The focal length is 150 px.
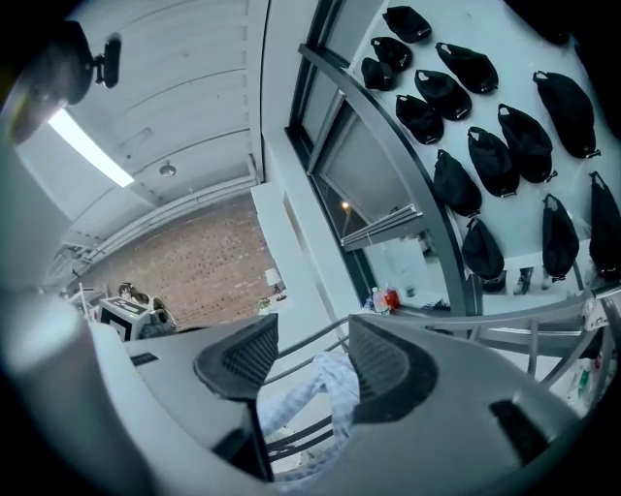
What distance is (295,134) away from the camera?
148.2cm

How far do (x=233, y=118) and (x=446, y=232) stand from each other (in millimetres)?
2217

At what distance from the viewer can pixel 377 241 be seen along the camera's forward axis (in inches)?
35.27

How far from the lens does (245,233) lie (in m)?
2.263

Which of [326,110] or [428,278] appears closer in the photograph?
[428,278]

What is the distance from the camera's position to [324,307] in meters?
1.267

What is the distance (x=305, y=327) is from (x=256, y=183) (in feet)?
7.095

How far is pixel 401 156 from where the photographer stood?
509 millimetres

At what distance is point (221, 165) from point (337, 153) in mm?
1894

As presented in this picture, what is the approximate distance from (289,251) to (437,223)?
107.6cm

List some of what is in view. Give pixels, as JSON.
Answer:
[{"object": "cloth", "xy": [325, 383]}]

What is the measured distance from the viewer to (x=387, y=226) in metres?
0.771

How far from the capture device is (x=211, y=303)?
1.937 metres

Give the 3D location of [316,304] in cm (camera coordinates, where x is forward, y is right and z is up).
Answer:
(125.4, 3.6, -54.6)

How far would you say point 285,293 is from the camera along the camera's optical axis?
1788mm

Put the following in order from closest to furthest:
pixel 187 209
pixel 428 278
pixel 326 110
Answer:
pixel 428 278, pixel 326 110, pixel 187 209

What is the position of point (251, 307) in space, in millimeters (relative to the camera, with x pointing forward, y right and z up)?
(2090, -953, -999)

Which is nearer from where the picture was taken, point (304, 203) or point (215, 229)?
point (304, 203)
